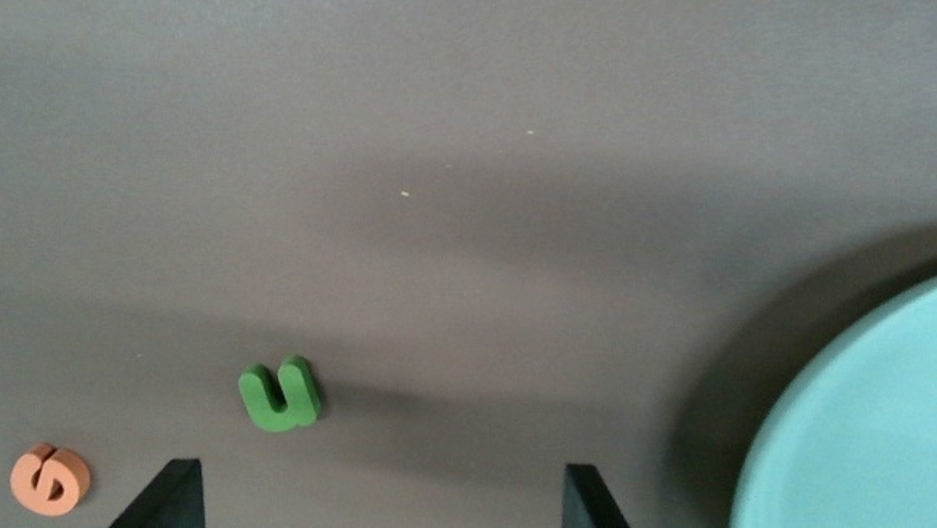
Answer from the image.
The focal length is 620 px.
how far to strafe and how far to raise or lower to aim at the blue plate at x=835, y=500
I need it in millimeters. Positive means right and up.
Answer:
[157, -35]
Would the blue plate remain out ahead of the end effector after it moves 20 millimetres forward?
Answer:
yes
